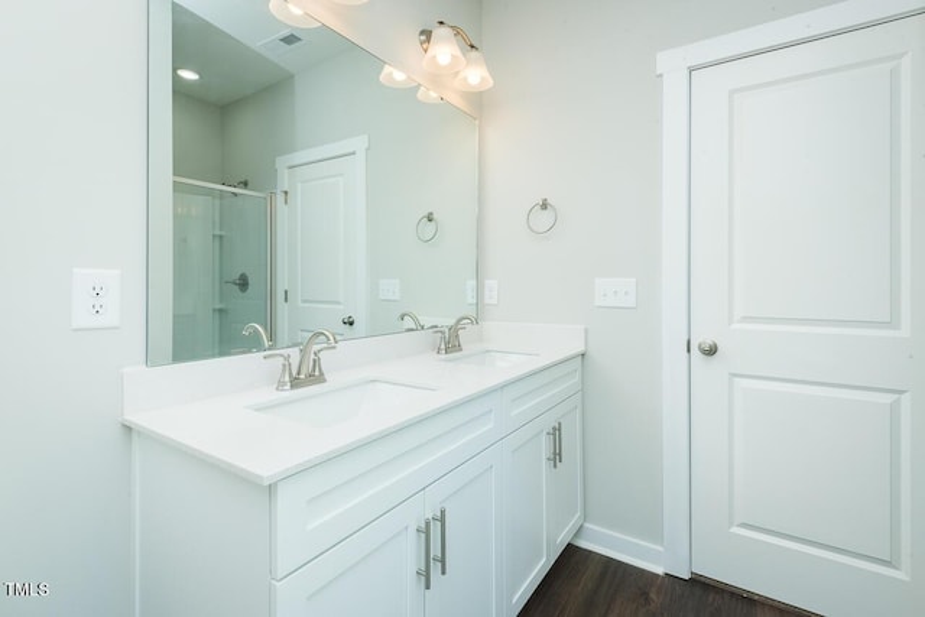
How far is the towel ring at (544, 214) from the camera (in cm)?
199.9
